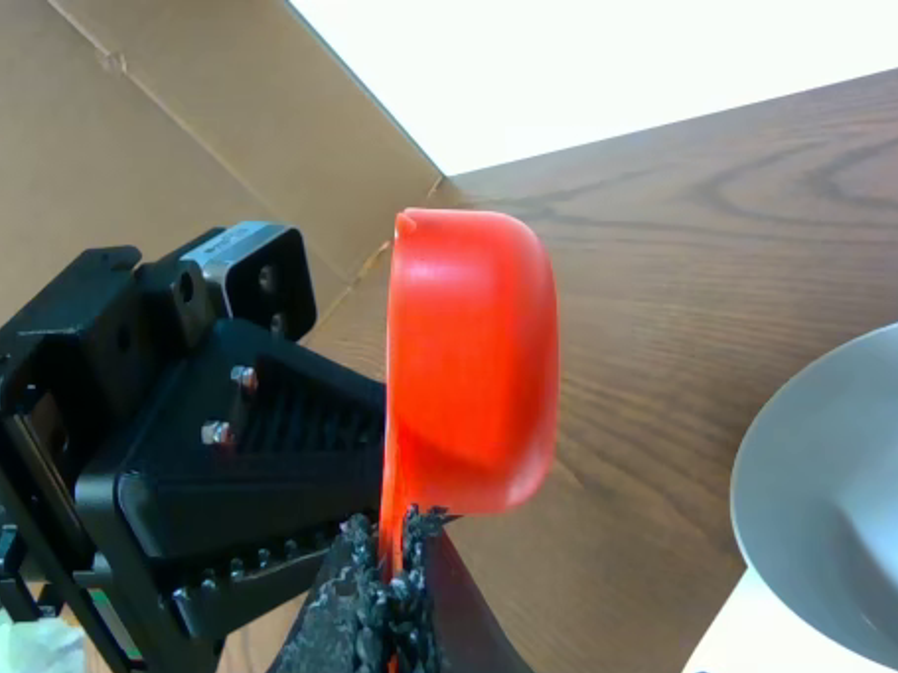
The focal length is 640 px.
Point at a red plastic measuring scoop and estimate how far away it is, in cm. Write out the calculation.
Position in the image: (472, 308)
Edges: (466, 513), (478, 211)
Size in pixels = sqrt((478 - 466)^2 + (513 - 211)^2) = 302 px
Physical size: about 4.8 cm
Depth = focal length * physical size / size in pixels = 640 * 4.8 / 302 = 10.2 cm
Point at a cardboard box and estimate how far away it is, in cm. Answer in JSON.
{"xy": [77, 125], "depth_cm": 79.9}
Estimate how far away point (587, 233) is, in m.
0.57
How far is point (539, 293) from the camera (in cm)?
9.6
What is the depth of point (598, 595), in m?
0.32
